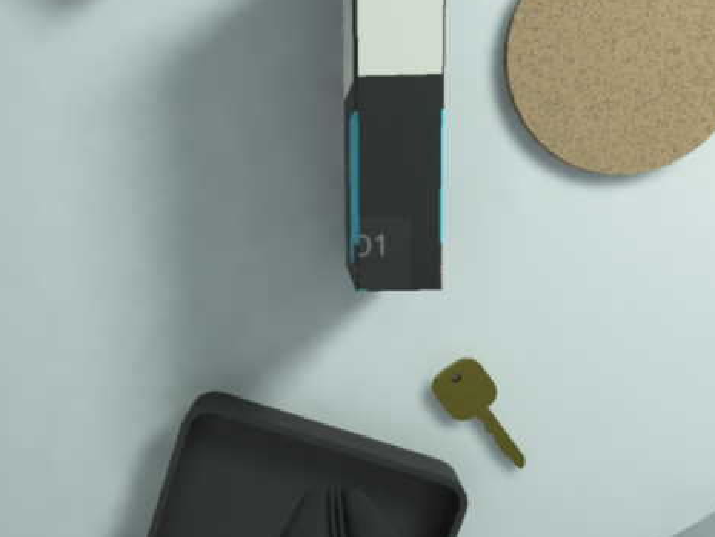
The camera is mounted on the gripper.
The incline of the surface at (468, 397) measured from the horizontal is 0°.
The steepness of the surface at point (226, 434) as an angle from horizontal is 0°.
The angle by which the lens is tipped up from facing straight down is 9°.
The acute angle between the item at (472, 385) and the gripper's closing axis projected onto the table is 53°.
